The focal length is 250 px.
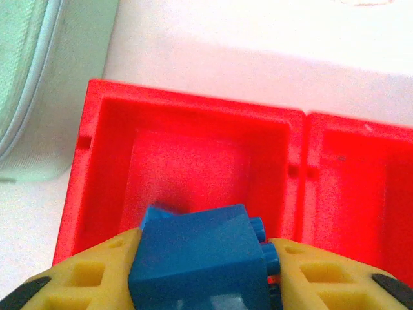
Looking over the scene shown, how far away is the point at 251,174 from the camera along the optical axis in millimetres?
203

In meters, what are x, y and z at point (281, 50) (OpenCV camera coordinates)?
(0.066, -0.093, 0.226)

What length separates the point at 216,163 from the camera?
0.208 meters

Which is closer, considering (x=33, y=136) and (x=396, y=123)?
(x=33, y=136)

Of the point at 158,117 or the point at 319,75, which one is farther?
the point at 319,75

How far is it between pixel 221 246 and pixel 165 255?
0.054ft

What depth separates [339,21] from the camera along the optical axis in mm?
232

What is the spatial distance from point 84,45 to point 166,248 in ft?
0.507

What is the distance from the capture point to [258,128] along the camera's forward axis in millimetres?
152

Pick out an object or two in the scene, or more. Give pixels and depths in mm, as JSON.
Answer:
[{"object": "mint green case", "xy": [31, 84], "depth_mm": 128}, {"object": "red tray", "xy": [193, 110], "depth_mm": 137}, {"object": "blue brick", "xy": [196, 258], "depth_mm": 70}]

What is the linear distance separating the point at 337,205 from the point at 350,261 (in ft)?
0.521

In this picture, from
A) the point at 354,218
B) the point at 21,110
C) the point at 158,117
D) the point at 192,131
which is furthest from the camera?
the point at 354,218

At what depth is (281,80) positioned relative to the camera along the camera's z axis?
0.222m

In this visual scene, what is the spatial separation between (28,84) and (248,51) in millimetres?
169

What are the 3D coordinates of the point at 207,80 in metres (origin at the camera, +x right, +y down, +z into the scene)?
(0.001, -0.064, 0.218)

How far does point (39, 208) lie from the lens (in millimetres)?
198

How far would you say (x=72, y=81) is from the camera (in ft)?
0.543

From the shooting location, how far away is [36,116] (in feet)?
0.459
